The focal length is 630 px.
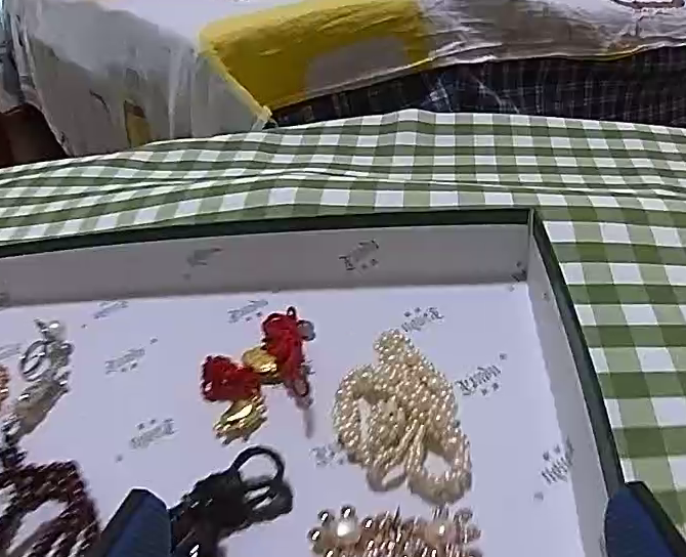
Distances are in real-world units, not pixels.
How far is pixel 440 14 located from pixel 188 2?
268mm

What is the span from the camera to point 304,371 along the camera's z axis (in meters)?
0.244

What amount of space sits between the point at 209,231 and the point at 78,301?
8.4 cm

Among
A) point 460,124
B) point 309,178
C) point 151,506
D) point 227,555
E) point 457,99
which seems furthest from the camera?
point 457,99

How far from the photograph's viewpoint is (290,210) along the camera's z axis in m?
0.332

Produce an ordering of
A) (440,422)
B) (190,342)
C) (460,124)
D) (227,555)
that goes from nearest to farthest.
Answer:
(227,555), (440,422), (190,342), (460,124)

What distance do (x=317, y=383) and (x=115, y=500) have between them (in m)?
0.089

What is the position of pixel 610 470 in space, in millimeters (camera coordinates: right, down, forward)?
(74, 52, 156)

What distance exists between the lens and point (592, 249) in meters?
0.290

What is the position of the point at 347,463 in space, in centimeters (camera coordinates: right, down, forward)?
(0.1, 6.3, 20.7)

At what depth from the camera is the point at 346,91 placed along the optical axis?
21.85 inches

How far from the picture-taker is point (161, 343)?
0.880 ft

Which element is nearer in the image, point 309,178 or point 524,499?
point 524,499

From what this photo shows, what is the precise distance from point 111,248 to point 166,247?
2.9 cm

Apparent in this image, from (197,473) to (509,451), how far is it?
10.9cm

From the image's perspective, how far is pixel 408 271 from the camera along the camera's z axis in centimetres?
28.1

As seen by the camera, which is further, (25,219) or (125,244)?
(25,219)

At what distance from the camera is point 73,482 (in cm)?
19.7

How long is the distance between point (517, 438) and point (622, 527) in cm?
10.8

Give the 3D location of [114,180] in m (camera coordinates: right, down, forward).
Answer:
(-0.169, -0.074, 0.438)

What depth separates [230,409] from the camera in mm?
226

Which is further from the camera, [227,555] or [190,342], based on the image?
[190,342]

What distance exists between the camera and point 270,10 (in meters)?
0.533
